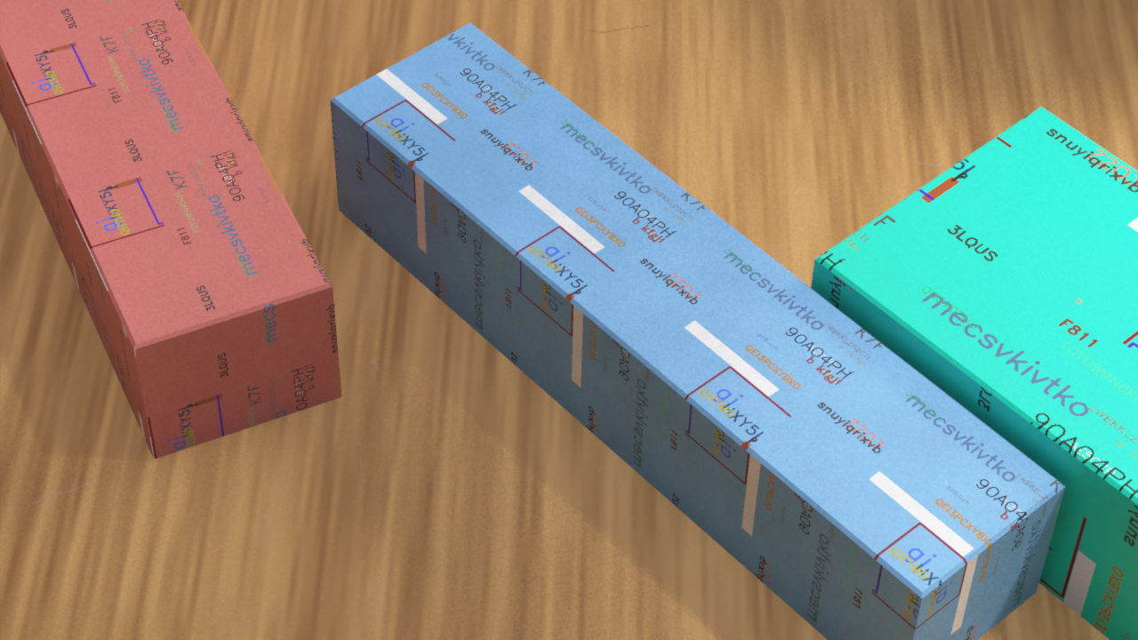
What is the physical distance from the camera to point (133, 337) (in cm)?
52.6

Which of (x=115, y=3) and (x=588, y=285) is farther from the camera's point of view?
(x=115, y=3)

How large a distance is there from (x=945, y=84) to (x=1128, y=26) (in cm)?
6.0

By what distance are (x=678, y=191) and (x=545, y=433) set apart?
0.215 feet

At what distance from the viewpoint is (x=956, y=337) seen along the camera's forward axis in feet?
1.709

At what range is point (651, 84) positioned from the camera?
2.116 ft

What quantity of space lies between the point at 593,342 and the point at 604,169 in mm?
49

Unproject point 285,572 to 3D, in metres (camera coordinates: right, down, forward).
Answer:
(-0.064, 0.057, 0.533)

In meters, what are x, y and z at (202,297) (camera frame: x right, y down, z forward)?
(-0.083, -0.005, 0.534)

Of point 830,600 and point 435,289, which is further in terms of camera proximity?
point 435,289

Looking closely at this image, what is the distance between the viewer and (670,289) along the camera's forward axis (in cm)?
53.9

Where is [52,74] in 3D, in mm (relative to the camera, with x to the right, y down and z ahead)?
(-128, -61, 584)

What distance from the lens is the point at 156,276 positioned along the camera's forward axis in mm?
538

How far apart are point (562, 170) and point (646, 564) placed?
97 mm

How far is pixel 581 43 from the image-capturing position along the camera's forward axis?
65.6 cm

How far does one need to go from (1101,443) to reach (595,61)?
8.16 inches

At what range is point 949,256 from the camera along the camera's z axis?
538 mm

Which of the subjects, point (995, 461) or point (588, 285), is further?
point (588, 285)

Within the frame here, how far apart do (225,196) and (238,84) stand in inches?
3.67

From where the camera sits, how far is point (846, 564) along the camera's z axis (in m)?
0.499

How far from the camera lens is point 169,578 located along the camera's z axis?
0.531 metres

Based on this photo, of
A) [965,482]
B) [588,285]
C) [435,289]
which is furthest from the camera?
[435,289]

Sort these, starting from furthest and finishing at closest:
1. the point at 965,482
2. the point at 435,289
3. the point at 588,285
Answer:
the point at 435,289
the point at 588,285
the point at 965,482
